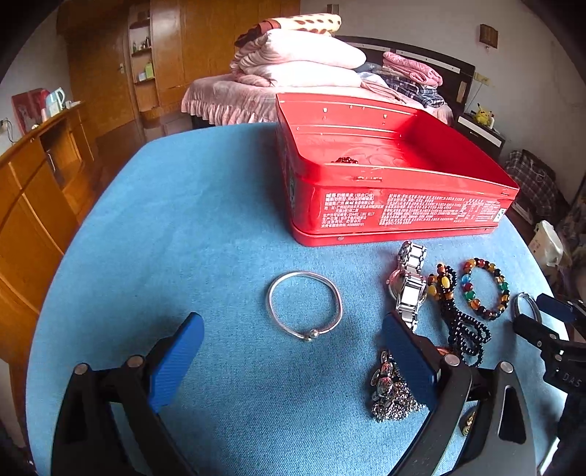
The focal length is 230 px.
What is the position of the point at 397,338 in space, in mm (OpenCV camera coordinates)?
(48, 40, 89)

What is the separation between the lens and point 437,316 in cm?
12.8

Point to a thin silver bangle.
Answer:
[305,305]

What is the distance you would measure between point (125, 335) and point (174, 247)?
0.079 meters

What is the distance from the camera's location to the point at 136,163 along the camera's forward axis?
0.265 m

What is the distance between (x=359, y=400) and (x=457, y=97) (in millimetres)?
2585

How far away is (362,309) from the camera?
0.438 feet

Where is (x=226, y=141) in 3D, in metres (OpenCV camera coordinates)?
(-0.096, -0.156, 0.290)

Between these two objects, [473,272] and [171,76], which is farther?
[171,76]

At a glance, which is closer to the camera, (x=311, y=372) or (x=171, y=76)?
(x=311, y=372)

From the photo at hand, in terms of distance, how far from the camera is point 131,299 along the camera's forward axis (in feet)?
0.423

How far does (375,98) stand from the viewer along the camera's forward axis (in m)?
0.951

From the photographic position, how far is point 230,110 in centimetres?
104.8

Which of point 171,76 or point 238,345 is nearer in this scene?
point 238,345

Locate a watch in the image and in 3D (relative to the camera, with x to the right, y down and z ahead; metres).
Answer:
[408, 286], at (0.073, 0.023, 0.128)

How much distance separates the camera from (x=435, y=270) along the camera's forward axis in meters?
0.153

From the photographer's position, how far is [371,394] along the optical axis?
0.099m

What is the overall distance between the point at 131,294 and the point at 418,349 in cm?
17.8
